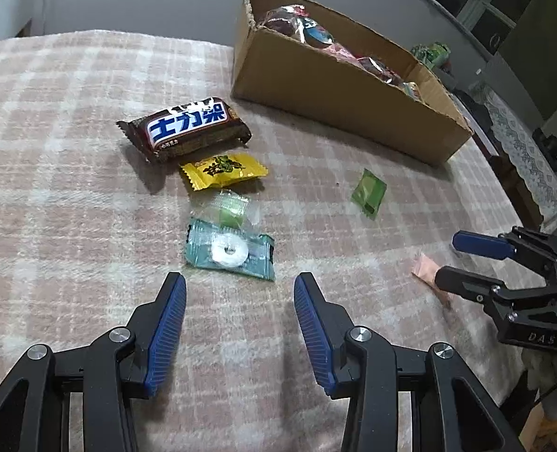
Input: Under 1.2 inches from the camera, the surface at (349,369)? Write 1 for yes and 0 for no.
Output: 0
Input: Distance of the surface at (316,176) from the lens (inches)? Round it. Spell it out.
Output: eight inches
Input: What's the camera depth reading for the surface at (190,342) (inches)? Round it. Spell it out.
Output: four inches
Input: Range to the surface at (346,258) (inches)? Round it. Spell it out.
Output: seven inches
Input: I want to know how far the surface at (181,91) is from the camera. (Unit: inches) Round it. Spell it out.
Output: seven inches
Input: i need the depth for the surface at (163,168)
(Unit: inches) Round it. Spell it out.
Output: six inches
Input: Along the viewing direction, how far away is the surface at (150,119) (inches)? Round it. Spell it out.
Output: six inches
